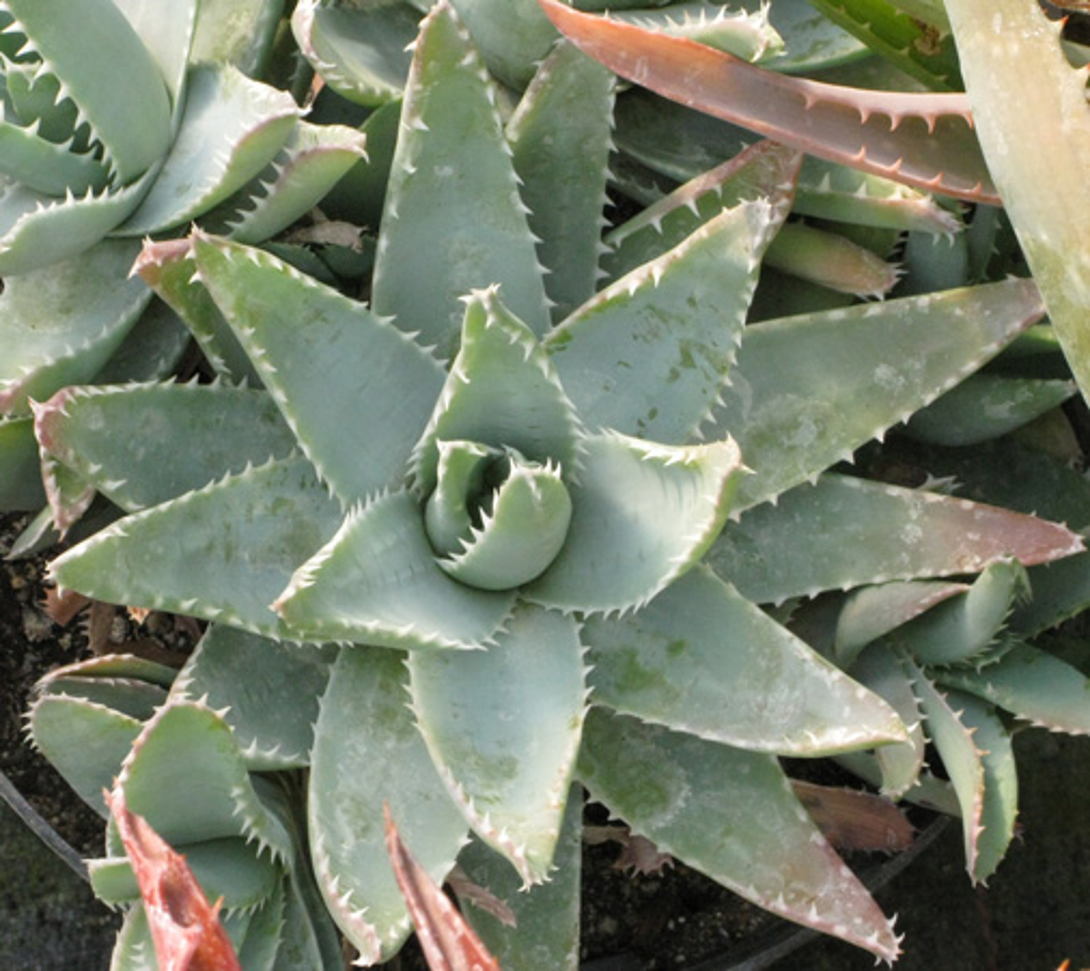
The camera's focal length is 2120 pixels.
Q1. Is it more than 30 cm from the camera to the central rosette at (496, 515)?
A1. yep

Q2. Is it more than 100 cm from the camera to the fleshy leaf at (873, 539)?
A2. nope

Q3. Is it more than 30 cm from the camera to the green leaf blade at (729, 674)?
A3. yep

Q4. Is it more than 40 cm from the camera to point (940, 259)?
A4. yep

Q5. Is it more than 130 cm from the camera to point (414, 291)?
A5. nope

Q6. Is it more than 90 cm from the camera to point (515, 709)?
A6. nope

